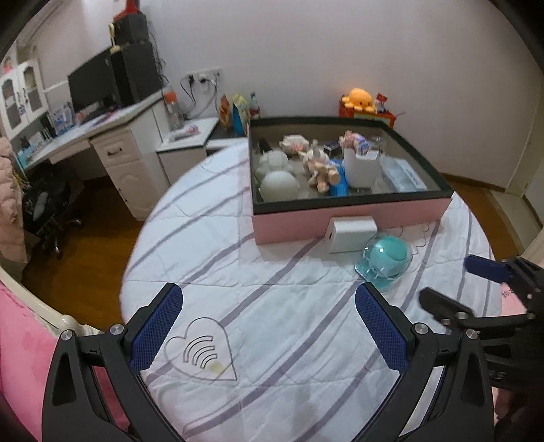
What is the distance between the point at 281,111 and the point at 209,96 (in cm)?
47.7

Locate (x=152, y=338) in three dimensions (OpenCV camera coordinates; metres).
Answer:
(-0.049, 0.049, 0.070)

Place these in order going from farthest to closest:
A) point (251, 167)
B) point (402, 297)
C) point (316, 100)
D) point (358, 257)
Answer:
point (316, 100) → point (251, 167) → point (358, 257) → point (402, 297)

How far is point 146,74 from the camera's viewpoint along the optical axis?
2.680 feet

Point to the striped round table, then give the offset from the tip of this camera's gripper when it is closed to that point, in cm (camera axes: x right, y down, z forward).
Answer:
(289, 340), offset (2.0, 6.5, 2.9)

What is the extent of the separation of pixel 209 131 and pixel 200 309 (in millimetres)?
1132

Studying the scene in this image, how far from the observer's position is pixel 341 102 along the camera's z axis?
1.05 meters

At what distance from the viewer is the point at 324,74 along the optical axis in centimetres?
100.2

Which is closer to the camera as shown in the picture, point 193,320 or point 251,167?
point 193,320

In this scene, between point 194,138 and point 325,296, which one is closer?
point 325,296

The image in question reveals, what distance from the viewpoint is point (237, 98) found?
39.49 inches

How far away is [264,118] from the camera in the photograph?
34.5 centimetres

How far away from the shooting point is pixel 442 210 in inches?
8.76

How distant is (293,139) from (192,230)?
0.22 meters

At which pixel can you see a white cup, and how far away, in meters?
(361,168), 0.255 meters

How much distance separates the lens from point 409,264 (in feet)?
0.66

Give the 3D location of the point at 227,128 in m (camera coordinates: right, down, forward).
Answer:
(-0.227, -0.554, 1.118)

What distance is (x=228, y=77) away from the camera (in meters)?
1.03

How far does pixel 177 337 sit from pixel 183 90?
4.608 ft
